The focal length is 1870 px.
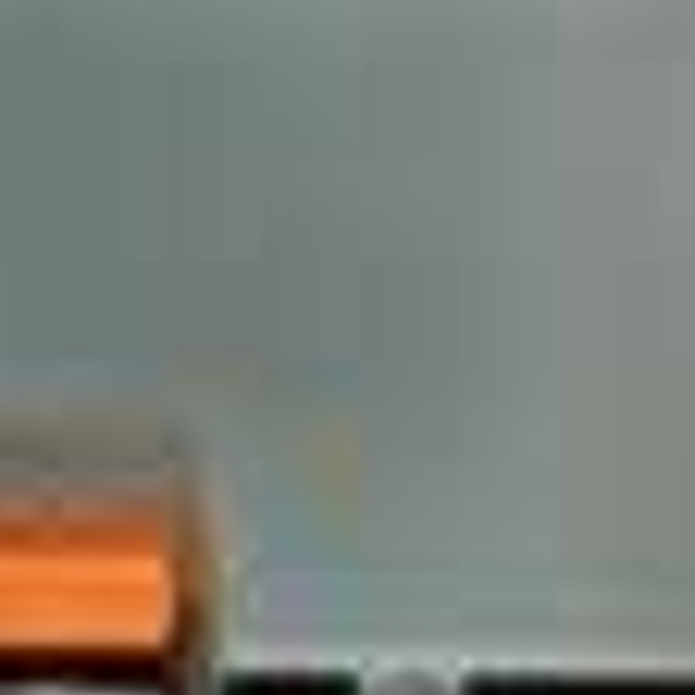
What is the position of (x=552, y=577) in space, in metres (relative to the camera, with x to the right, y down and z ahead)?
(0.028, 0.031, 0.251)

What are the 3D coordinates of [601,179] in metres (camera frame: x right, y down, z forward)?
(0.031, -0.020, 0.230)

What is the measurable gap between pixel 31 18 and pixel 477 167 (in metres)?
0.055

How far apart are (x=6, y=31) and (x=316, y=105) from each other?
3.7 cm

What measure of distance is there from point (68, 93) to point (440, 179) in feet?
0.149

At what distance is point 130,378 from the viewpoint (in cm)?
24.3

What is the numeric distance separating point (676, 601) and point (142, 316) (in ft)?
0.266

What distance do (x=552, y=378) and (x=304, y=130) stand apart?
0.044m

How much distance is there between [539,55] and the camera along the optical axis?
225 mm

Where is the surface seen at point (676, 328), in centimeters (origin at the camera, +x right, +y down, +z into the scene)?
(4.1, -0.2, 23.7)

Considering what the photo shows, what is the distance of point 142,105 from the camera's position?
9.03 inches

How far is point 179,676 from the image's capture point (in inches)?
9.74

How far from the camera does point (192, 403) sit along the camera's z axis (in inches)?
9.61

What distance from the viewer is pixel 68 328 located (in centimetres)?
24.1

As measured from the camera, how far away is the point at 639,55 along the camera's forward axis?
0.225 metres

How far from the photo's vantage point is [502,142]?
0.752ft

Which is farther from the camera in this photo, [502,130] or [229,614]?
[229,614]

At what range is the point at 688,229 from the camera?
232 mm

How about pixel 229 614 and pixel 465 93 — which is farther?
pixel 229 614

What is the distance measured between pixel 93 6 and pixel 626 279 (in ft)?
0.235
